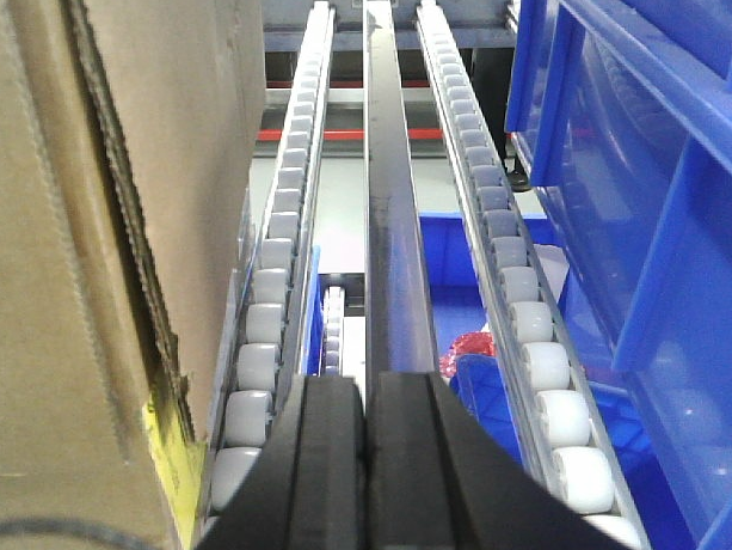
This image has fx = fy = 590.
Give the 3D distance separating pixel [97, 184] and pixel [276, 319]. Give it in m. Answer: 0.241 meters
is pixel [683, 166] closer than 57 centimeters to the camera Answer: yes
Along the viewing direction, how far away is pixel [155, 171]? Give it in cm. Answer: 18.5 centimeters
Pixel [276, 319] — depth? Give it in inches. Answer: 15.2 inches
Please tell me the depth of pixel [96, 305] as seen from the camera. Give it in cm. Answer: 16.0 centimeters
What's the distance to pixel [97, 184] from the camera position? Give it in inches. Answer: 5.9 inches
